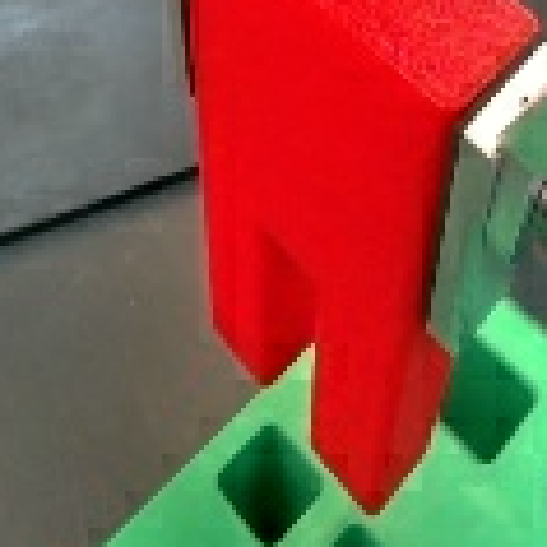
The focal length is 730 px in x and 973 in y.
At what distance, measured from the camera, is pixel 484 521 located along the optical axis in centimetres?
22.8

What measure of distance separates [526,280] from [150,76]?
0.203m

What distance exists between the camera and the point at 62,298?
33.5cm

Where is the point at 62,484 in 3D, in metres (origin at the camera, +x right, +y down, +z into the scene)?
(-0.083, 0.062, 0.285)

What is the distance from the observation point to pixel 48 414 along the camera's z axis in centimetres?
30.2

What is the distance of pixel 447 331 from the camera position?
0.421 feet

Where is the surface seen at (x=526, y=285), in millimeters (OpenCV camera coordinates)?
(124, 4, 350)

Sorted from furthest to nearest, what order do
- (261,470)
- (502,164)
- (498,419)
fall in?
(498,419), (261,470), (502,164)

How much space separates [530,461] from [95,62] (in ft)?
0.817

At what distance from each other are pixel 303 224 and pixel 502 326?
15.5 cm

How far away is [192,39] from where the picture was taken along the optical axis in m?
0.145

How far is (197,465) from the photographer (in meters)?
0.235

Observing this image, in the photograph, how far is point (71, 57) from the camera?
36.1 centimetres

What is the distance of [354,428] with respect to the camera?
0.542 ft

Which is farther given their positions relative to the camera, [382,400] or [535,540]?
[535,540]

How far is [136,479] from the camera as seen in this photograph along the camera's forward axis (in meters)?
0.288

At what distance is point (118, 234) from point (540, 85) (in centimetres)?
28.1

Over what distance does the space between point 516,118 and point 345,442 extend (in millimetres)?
88

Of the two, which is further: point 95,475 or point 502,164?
point 95,475

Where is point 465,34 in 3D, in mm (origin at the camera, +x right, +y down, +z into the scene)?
(29, -27, 108)

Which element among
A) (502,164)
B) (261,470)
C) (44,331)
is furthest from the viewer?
(44,331)

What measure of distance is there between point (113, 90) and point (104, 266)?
6.9 cm

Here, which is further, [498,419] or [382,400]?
[498,419]
